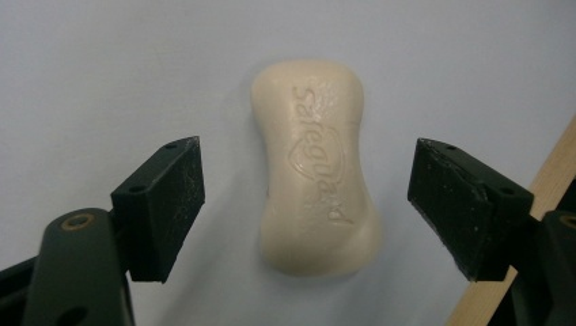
What depth does the camera see the soap @ (315, 171) at in inches? Round it. Answer in a sentence.
Answer:
It's about 4 inches away.
how far away is the point at (402, 211) from the point at (322, 298)
Measure in inches. Round it. Tell me briefly.
Answer:
Just about 2 inches.
Can you tell how far the point at (344, 49) is from the camera in inches? Round it. Answer in a sentence.
Answer:
It's about 6 inches away.
How far into the scene is the point at (438, 311), counting from the camera in inches? Round it. Tell me briefly.
Answer:
Looks like 6 inches.
How far away from the viewer does the point at (197, 237) sit in inches? Round it. Tell me briefly.
Answer:
Approximately 5 inches.
Now determine: the point at (463, 94) or the point at (322, 298), which is farther from the camera? Answer in a sentence.
Answer:
The point at (463, 94) is more distant.
Distance of the soap @ (315, 171) relative to the point at (302, 25) in inches? Round it. Answer in a sentence.
Answer:
My estimate is 4 inches.
The point at (463, 94) and the point at (197, 237): distance in inches? Round it. Tell me briefly.
Answer:
Around 6 inches.
